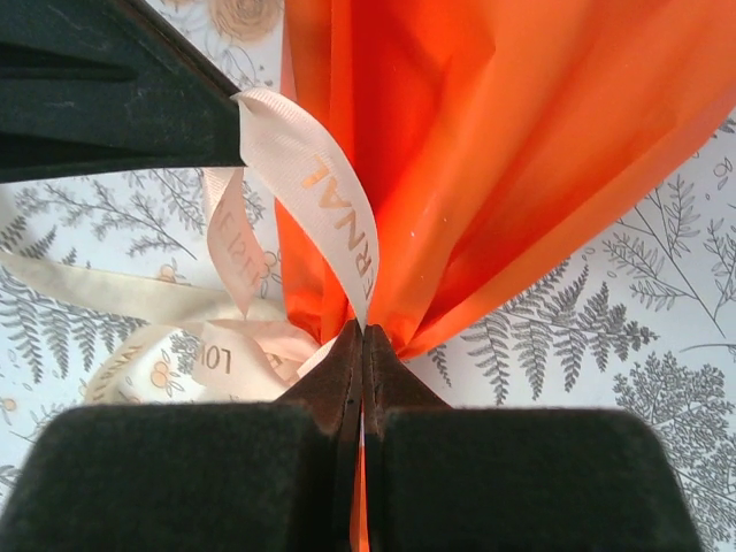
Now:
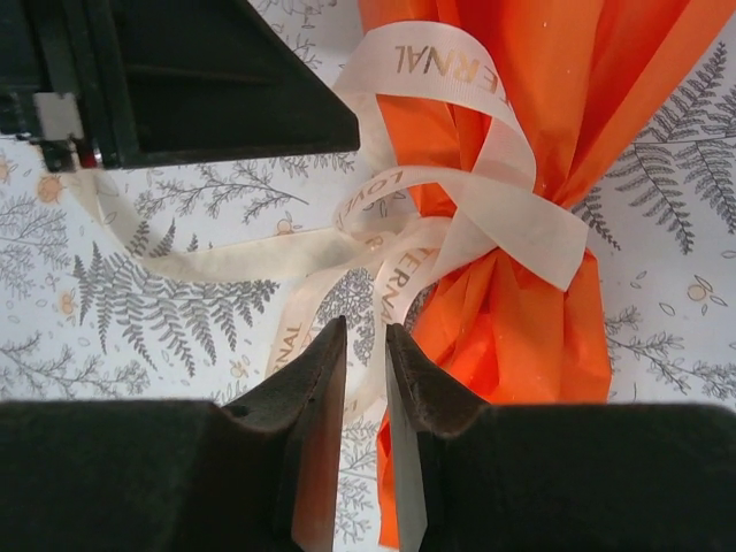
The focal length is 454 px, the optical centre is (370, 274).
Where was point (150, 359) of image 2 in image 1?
out of view
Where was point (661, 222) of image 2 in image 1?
[487, 374]
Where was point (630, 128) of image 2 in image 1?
[467, 319]
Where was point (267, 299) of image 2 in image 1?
[131, 333]
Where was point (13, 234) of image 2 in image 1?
out of view
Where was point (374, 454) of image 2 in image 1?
hidden
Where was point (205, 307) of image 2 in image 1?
[67, 321]
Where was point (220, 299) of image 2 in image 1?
[85, 319]
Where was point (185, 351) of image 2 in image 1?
[35, 357]
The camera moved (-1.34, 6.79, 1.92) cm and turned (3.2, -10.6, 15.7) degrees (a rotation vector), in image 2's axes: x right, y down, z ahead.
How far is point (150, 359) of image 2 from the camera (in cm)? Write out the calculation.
Match in image 1: out of view, so can't triangulate
Estimated depth ≈ 30.4 cm
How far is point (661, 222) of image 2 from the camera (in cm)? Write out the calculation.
Match in image 1: (487, 374)
Lens distortion: small
Corrected for the turn = (487, 374) rotated by (-3.2, 10.6, -15.7) degrees = (613, 358)
Parallax in y = 358 - 222 = 136 px
Pixels from centre = 358 - 274 = 84 px
Depth = (focal length × move down - pixels from centre × move ahead) / parallax = (454 × 6.79 - 84 × 1.92) / 136 = (3082.66 - 161.28) / 136 = 2921.38 / 136 = 21.5 cm
